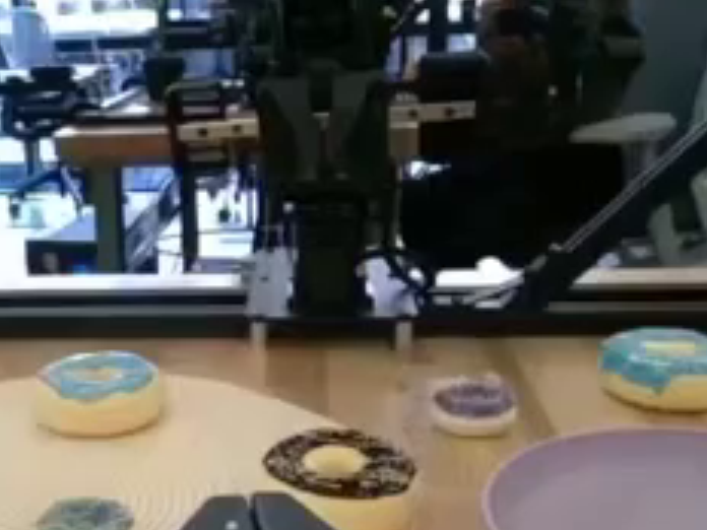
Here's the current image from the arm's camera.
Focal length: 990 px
Q1. What distance separates point [284, 89] from the camera? A rough figure will do.
A1. 59 cm

Q2. What's the straight distance from point [38, 525] over to point [284, 89]? A rough figure will do.
A2. 29 cm

Q3. Estimate the distance between the camera and point [309, 129]. A rough figure will do.
A3. 58 cm

Q4. From this vantage point, how far off is point [687, 342]? A rough figure will do.
A4. 66 cm

Q5. What's the range from the camera to point [31, 434]? A rough figure will do.
A5. 57 cm

Q6. Report the depth value at point [239, 400]. A rough figure will do.
A6. 63 cm

Q7. Find the real distance, not the image one, between point [687, 342] and point [31, 434]. A rough figure will do.
A7. 41 cm

Q8. Compare the depth of point [38, 525] and point [355, 254]; which is closer to the camera?
A8. Point [38, 525]

